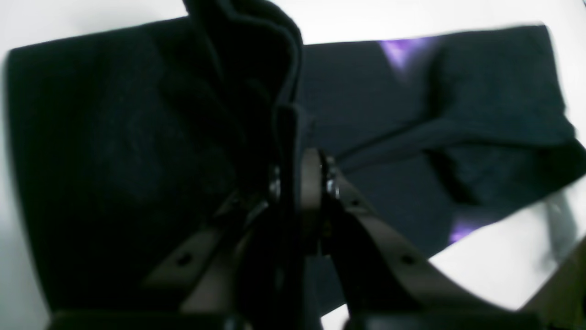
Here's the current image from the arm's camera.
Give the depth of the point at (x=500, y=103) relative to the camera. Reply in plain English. 25.0 cm from the camera.
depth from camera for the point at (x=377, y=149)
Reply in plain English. Estimated at 19.0 cm.
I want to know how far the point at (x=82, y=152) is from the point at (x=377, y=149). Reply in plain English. Best guess: 18.7 cm.
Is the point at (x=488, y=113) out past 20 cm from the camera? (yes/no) Yes.
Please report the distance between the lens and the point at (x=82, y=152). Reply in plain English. It's roughly 13.3 cm from the lens.
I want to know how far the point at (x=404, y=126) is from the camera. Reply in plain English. Around 21.0 cm.
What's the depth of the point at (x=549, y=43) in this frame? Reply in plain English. It's about 29.3 cm away.
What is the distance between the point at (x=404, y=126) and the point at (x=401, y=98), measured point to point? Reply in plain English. I'd say 2.8 cm.
